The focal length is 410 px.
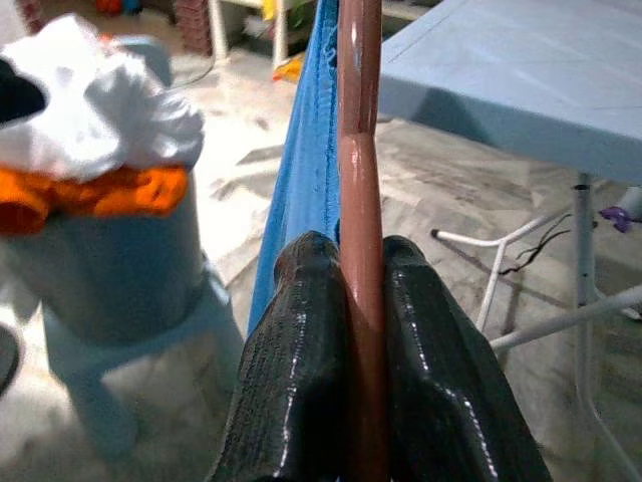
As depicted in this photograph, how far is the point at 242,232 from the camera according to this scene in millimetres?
1247

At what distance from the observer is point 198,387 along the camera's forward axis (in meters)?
0.915

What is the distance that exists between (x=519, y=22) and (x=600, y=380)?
847mm

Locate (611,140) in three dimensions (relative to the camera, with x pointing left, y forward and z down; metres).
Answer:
(-0.240, 0.330, -0.080)

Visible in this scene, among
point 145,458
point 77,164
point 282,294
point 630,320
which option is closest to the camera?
point 282,294

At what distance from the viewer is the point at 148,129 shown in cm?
48.1

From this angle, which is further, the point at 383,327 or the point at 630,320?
the point at 630,320

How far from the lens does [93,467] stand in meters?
0.808

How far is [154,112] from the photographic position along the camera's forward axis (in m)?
0.486

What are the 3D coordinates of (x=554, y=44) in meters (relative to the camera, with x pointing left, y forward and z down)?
(-0.281, 0.482, -0.231)

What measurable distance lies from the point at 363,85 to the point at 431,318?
0.057 metres

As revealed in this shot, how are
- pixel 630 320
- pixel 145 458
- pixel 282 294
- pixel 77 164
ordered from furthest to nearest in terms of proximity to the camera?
pixel 630 320
pixel 145 458
pixel 77 164
pixel 282 294

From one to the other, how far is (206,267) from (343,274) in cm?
72.9

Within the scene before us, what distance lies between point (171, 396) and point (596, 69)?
946 millimetres

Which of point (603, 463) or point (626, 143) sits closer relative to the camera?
point (626, 143)

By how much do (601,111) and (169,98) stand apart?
0.459 metres

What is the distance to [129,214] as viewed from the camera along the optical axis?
0.446 meters

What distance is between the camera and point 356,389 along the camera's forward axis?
0.064m

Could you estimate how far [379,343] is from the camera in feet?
0.220

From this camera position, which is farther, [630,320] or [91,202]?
[630,320]

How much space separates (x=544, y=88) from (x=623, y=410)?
2.894 ft

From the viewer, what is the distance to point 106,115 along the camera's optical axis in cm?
44.6

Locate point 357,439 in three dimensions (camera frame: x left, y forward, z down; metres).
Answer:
(-0.006, 0.062, 0.031)
